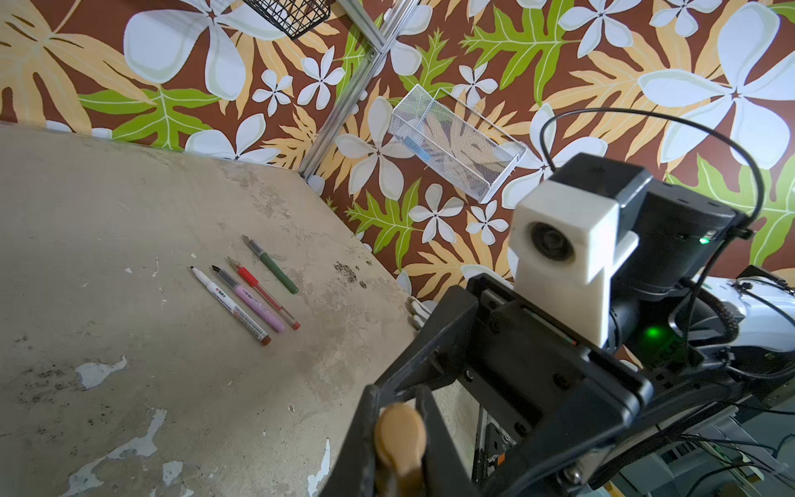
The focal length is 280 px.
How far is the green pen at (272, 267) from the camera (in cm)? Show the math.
True size ≈ 12.5 cm
Endpoints: (244, 235), (296, 293)
Apparent size = √((296 - 244)² + (293 - 235)²) = 78 px
Distance = focal length × true size / apparent size = 280 × 12.5 / 78 = 44.9 cm
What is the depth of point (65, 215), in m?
0.297
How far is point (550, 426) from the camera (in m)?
0.113
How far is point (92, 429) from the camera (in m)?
0.204
